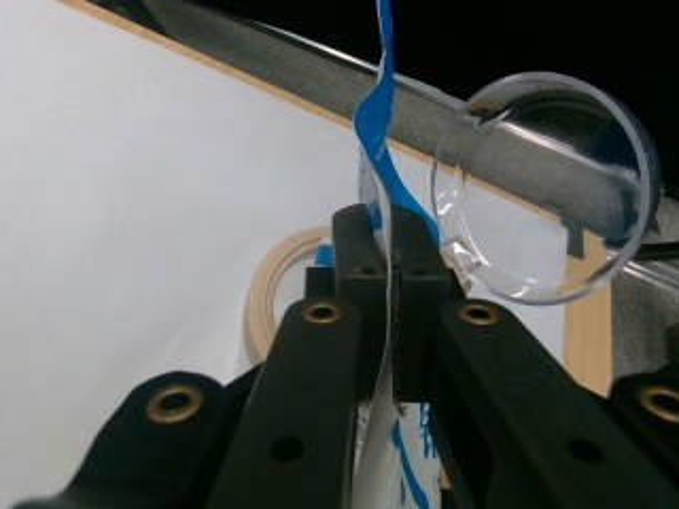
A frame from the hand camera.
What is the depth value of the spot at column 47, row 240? About 10.3in from the camera.
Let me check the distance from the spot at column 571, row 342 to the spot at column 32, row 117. Somewhere around 15.6in.
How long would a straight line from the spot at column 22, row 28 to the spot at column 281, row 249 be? 12.2in
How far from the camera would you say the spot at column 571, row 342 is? Somewhere near 12.7in.
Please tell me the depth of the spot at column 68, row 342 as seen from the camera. The spot at column 68, row 342 sits about 9.3in away.
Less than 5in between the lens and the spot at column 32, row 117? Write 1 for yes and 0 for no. 0
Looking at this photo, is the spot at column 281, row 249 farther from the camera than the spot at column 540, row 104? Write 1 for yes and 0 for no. 1
